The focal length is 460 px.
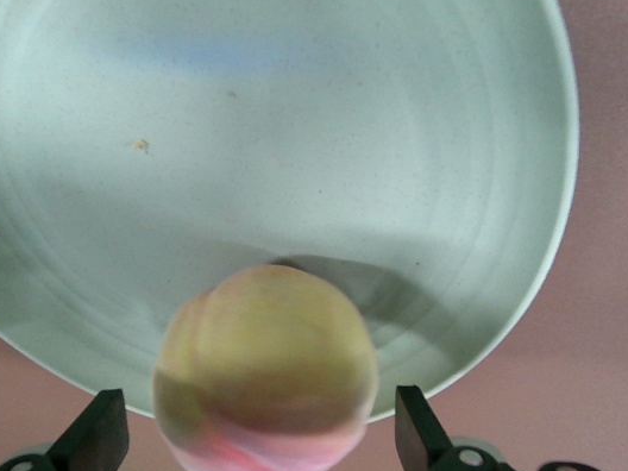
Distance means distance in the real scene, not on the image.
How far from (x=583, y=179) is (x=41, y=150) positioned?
0.607 feet

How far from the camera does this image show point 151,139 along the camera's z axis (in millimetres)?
158

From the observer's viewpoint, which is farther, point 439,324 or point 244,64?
point 439,324

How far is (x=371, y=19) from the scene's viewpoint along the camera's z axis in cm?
13.1

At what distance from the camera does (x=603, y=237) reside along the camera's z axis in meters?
0.158

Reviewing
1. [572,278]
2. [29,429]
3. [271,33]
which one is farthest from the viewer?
[29,429]

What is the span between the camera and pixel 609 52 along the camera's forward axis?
0.430 ft

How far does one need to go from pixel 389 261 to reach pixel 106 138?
109 mm

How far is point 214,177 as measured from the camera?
0.532 ft

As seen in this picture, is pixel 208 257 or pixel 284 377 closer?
pixel 284 377

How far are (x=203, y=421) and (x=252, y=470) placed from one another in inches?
0.85

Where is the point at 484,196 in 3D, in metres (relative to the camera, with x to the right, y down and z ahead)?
(0.053, -0.012, 0.146)

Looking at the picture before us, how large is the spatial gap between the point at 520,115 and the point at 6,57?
15.9cm

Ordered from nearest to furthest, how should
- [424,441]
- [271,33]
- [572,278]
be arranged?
[424,441]
[271,33]
[572,278]

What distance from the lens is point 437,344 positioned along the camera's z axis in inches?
6.73

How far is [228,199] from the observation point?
16.5 cm

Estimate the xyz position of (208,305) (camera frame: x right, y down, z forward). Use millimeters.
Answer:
(-36, 24, 153)

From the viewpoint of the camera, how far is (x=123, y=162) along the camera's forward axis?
16.3 centimetres

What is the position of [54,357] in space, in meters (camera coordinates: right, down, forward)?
(-0.118, 0.055, 0.200)

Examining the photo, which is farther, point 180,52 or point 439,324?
point 439,324

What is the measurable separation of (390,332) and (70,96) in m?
0.143

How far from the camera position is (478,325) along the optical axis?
16.0 cm

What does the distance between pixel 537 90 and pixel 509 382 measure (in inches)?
4.91
